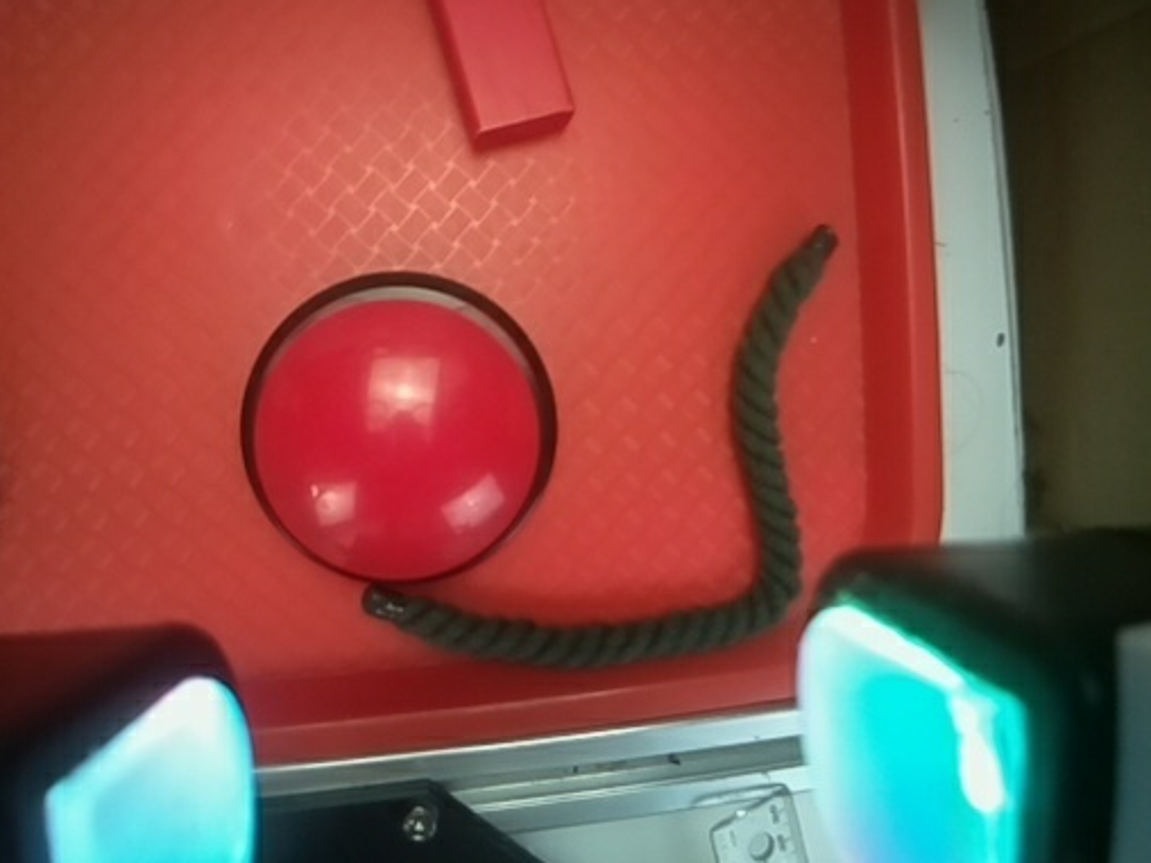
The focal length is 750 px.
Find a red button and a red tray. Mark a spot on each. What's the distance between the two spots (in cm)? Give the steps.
Red button: pixel (397, 408), depth ~ 17.2 cm
Red tray: pixel (150, 98), depth ~ 19.6 cm
Gap in the image plane ~ 11.0 cm
Depth gap = 19.6 - 17.2 = 2.4 cm
Total distance = sqrt(gap in the image plane**2 + depth gap**2) = sqrt(11.0**2 + 2.4**2) = 11.3 cm
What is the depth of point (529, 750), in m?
0.21
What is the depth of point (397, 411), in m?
0.17
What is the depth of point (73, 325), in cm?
19.7
